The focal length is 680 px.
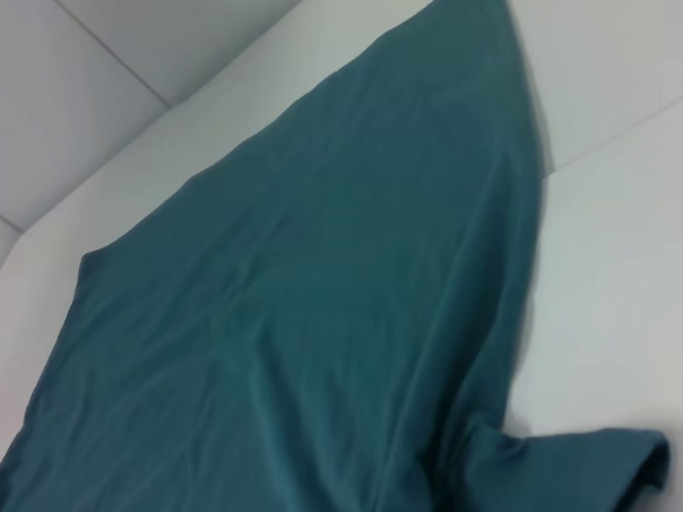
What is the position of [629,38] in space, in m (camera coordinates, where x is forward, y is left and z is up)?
(0.378, -0.157, 0.118)

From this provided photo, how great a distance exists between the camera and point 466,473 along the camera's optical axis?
272mm

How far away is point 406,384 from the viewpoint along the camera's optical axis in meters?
0.325

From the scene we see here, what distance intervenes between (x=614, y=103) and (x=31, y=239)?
989 millimetres

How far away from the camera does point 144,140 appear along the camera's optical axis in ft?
3.251

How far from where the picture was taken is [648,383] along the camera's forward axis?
24.7 cm

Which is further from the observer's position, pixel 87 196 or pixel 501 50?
pixel 87 196

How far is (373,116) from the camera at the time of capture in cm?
53.2

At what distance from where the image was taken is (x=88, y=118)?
101.7 cm

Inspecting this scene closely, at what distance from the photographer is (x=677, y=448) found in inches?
8.95

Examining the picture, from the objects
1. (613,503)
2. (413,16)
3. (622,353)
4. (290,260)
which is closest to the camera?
(613,503)

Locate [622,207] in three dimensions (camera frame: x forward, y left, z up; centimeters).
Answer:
(30.6, -12.5, 2.2)

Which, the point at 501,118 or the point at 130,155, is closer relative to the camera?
the point at 501,118

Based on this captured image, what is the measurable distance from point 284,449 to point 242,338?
0.388 feet

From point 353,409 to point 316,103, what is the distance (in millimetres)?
363

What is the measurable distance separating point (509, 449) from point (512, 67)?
26.5cm

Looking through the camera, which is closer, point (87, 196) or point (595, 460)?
point (595, 460)

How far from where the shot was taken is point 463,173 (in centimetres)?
40.5

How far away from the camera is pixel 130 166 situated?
0.962 meters

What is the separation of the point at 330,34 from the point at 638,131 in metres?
0.462

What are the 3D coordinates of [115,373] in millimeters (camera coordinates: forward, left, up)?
(565, 185, -97)

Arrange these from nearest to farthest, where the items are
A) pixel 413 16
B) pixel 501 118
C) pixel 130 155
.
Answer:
1. pixel 501 118
2. pixel 413 16
3. pixel 130 155

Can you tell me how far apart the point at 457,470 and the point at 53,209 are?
3.329 feet
